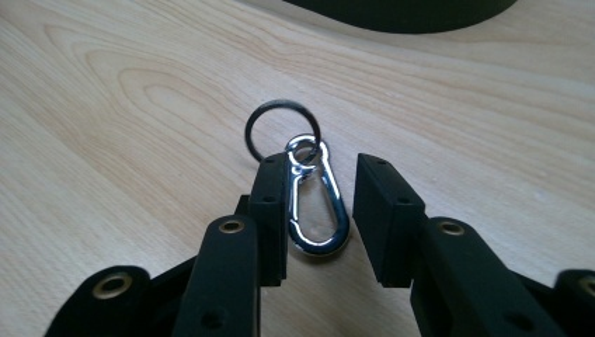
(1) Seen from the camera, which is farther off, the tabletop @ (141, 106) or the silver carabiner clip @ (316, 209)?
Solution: the tabletop
